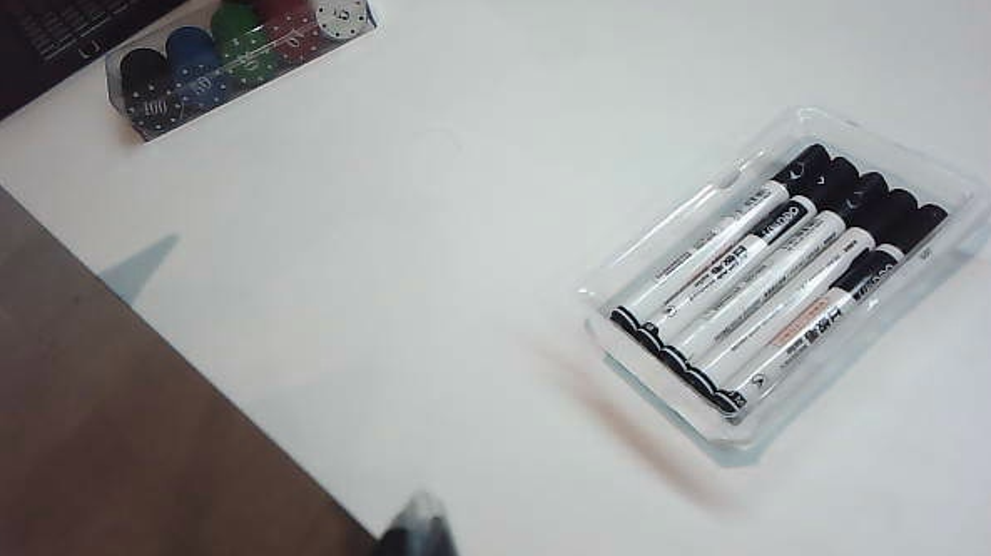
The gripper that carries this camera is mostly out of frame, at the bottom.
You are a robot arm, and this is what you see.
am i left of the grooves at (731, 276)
Yep
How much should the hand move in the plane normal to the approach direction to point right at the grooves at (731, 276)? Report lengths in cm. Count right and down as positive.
[11.7, 12.0]
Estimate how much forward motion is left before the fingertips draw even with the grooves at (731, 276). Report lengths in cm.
23.4
